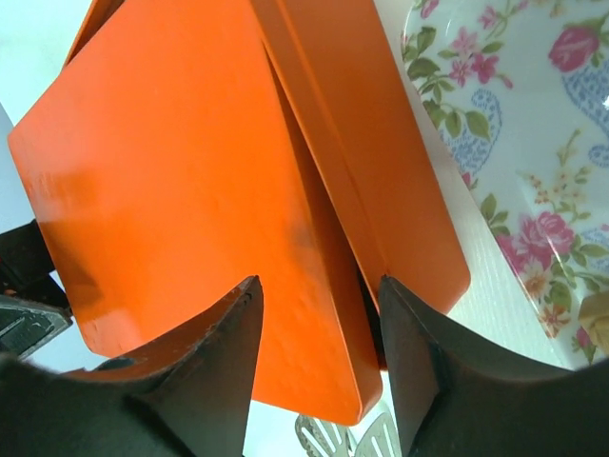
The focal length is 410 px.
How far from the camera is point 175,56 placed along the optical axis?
0.164 metres

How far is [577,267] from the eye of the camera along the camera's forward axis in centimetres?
15.1

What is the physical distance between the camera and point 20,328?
0.312 metres

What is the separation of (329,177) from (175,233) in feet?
0.343

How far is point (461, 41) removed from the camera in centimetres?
14.4

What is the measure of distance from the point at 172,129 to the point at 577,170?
0.160m

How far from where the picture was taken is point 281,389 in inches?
7.49

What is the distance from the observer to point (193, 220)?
19.5cm

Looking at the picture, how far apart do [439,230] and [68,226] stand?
276mm

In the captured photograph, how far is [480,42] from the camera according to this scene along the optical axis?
140mm

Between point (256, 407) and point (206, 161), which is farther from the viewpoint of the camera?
point (256, 407)

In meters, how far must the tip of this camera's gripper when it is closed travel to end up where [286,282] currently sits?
0.020

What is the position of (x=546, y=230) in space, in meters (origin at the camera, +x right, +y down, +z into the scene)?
(0.093, 0.001, 0.153)

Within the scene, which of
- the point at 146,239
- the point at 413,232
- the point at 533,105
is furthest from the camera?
the point at 146,239

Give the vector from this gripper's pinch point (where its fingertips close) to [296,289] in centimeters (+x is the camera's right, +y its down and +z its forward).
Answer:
(-0.9, 0.5, 1.1)

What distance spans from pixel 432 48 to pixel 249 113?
0.070 metres

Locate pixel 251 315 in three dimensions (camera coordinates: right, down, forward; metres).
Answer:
(-0.016, 0.026, 0.124)

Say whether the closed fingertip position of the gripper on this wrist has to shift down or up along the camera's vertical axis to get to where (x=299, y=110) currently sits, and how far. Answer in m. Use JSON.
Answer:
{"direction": "up", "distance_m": 0.058}

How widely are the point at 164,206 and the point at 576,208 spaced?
0.594 feet

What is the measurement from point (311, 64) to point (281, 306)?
94 mm

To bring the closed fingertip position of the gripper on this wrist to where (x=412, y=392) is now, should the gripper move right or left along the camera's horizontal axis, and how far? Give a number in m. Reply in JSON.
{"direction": "right", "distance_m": 0.018}

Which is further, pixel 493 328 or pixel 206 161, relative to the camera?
pixel 493 328

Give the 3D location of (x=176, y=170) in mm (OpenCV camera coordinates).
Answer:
(-58, -26, 192)

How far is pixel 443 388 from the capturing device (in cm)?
6.8

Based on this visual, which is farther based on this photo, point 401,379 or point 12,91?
point 12,91

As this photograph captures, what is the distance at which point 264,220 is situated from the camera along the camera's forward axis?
0.161 m

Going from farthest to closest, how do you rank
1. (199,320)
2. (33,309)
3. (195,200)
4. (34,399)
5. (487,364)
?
(33,309) > (195,200) > (199,320) > (487,364) > (34,399)
